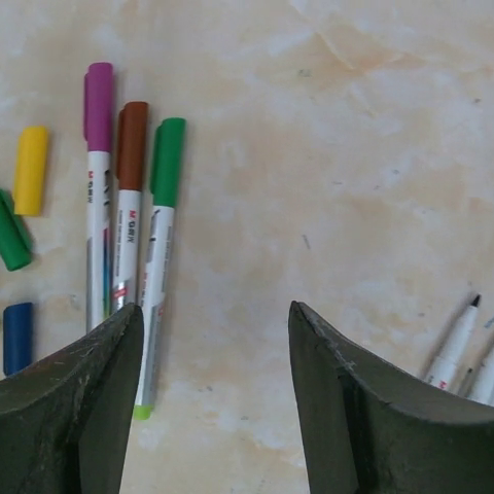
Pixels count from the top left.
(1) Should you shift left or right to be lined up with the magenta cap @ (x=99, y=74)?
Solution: Left
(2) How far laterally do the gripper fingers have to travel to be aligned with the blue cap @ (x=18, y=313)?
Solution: 9.3 cm to the left
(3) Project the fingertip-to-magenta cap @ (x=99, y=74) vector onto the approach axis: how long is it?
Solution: 11.5 cm
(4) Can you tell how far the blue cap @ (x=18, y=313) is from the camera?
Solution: 20.4 cm
